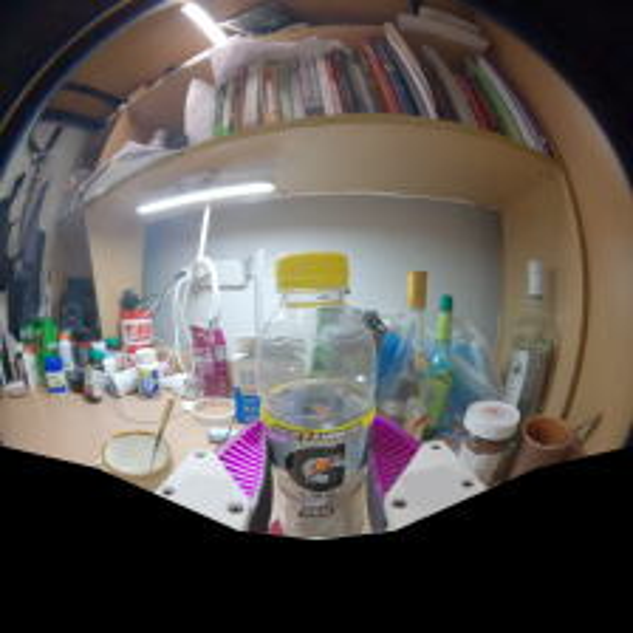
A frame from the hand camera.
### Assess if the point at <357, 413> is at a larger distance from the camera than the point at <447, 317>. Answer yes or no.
No

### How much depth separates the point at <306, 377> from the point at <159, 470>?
About 0.080 m

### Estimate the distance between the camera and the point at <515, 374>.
About 0.285 m

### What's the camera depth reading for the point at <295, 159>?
About 0.342 m

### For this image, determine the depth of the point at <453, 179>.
About 0.348 m

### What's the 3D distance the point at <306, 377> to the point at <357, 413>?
About 0.028 m

